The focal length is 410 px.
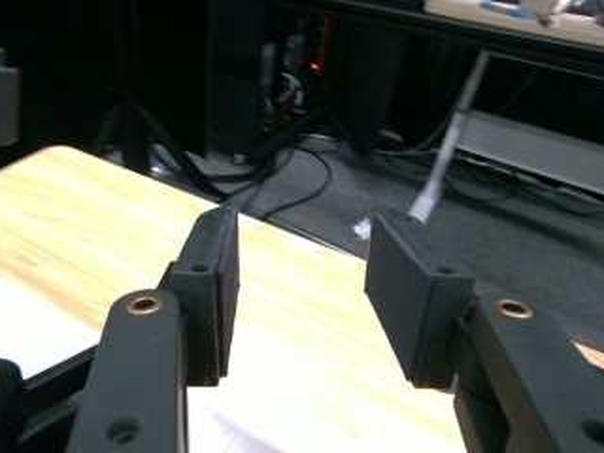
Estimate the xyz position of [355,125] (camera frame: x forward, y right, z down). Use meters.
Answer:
(1.667, 0.212, -0.406)

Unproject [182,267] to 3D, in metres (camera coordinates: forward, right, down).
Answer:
(0.075, -0.022, 0.008)

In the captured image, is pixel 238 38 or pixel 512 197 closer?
pixel 238 38

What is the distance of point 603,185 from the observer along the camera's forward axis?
54.28 inches

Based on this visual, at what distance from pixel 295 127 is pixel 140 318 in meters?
1.839

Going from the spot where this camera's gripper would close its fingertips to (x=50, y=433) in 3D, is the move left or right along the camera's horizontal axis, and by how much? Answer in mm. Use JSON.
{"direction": "left", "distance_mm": 35}

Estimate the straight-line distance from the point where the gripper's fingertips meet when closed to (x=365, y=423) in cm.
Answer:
24.3

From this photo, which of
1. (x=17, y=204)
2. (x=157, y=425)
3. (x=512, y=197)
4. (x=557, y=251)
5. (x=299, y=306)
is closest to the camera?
(x=157, y=425)

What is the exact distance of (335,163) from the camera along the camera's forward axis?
1.813m

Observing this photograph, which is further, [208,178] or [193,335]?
[208,178]

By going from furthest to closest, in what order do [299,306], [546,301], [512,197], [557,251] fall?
[512,197] → [557,251] → [546,301] → [299,306]

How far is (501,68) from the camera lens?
1.535 metres

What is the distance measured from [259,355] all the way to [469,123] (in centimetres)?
135.8

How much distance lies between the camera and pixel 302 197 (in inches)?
62.37

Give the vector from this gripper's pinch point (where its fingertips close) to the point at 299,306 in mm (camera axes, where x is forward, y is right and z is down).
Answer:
(272, -4, 69)

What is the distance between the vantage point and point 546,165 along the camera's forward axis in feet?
4.669

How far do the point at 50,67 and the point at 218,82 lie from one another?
1.732ft

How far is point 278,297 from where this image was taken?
39.2cm

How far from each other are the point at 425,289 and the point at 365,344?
11.76 inches

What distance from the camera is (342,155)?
6.131ft

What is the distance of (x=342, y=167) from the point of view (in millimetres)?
1800

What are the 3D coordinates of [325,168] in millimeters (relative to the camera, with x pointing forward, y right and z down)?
(1767, 97, -246)

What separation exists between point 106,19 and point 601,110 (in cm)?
170.9

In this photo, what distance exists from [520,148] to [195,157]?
1.200 metres

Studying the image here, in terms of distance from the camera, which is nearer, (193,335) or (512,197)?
(193,335)

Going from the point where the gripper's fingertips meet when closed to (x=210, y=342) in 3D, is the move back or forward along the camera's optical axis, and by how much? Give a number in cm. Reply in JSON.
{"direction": "back", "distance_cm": 3.7}

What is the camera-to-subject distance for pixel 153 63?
135.1 cm
